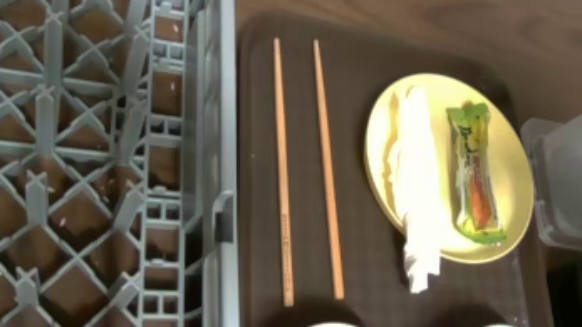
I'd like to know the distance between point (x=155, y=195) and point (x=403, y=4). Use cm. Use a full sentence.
A string stretched from point (x=155, y=195) to point (x=403, y=4) would measure 35.2 cm.
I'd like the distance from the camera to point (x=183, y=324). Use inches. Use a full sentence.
Point (x=183, y=324) sits 14.3 in from the camera.
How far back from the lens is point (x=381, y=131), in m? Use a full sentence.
Point (x=381, y=131) lies at roughly 0.499 m from the camera.
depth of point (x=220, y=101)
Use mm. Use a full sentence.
Relative to the camera, point (x=220, y=101) sits at a depth of 345 mm.
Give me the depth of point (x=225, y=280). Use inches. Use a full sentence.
Along the camera's viewing axis, point (x=225, y=280) is 11.9 in out.
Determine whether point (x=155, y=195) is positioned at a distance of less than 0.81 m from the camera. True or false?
true
